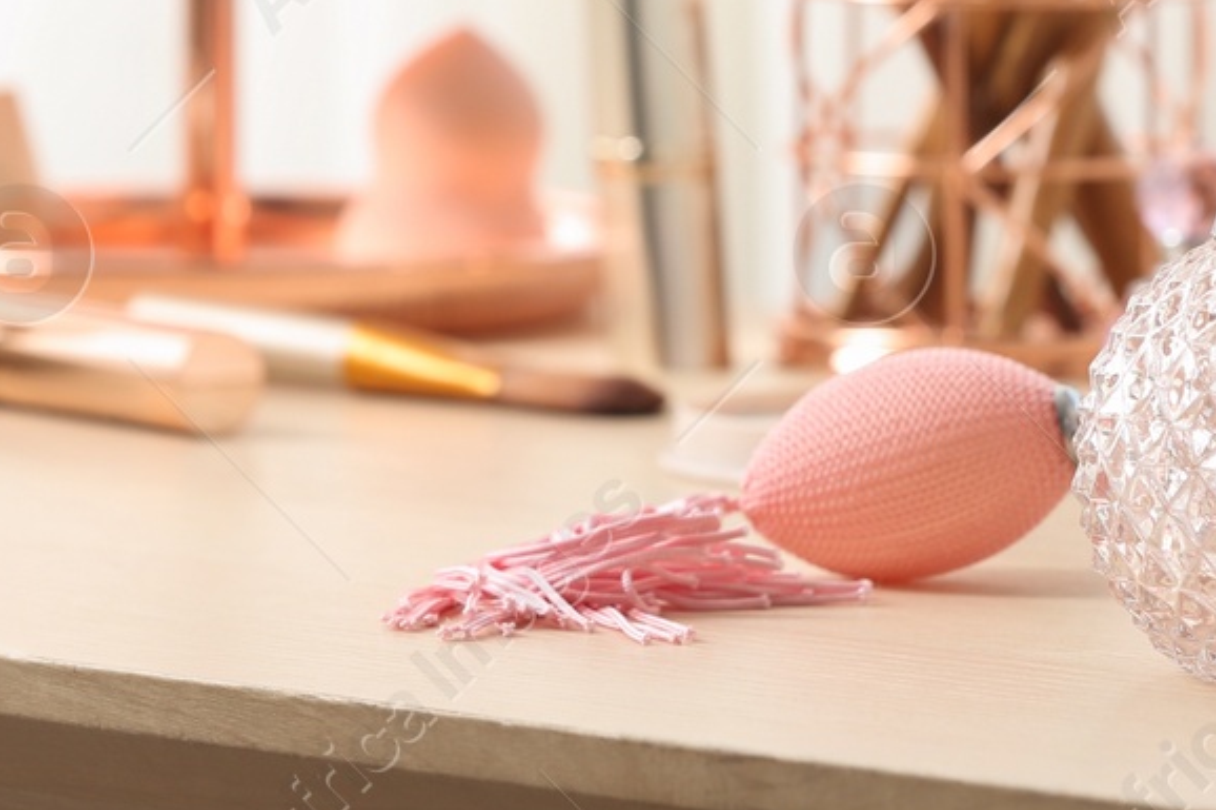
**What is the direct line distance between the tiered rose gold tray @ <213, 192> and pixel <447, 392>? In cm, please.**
Roughly 15.7 cm.

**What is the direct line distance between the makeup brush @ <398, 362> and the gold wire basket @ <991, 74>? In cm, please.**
Roughly 13.1 cm.

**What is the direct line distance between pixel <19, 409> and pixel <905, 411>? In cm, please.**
Roughly 22.2 cm.

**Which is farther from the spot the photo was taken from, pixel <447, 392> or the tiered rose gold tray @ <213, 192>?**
The tiered rose gold tray @ <213, 192>.

